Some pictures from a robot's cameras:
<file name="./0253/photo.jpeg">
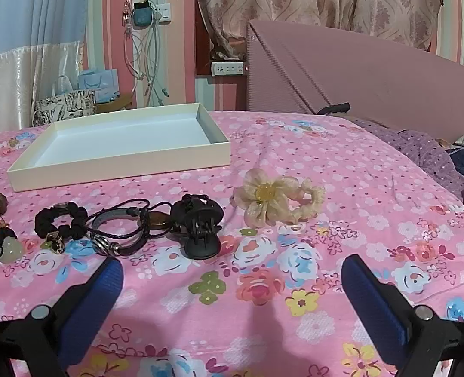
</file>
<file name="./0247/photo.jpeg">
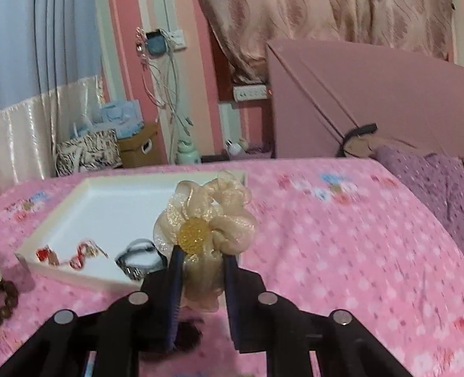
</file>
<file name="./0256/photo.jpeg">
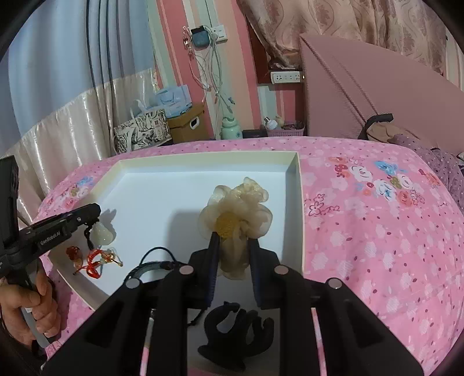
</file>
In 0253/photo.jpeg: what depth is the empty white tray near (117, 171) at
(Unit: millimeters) 323 millimetres.
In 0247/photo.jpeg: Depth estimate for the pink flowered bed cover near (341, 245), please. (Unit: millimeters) 288 millimetres.
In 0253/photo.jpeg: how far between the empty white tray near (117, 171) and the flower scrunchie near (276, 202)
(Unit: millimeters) 207 millimetres.
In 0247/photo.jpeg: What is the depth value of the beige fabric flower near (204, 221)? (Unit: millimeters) 122 millimetres.
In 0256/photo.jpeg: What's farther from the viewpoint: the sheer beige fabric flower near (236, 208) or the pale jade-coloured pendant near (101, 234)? The pale jade-coloured pendant.
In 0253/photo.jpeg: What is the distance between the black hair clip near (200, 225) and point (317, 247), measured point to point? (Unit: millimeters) 104 millimetres.
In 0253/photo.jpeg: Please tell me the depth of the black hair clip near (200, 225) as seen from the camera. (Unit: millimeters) 218 millimetres.
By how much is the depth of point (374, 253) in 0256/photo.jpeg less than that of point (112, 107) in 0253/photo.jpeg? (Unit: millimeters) 831 millimetres.
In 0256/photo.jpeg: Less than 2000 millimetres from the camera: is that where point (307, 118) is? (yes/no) Yes.
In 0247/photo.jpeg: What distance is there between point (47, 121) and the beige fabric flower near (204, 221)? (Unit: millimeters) 799 millimetres.
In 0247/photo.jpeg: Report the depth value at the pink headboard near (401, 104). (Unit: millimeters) 902 millimetres.
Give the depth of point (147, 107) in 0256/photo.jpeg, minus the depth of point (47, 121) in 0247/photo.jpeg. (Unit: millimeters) 194 millimetres.
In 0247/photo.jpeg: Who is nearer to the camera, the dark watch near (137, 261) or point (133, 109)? The dark watch near (137, 261).
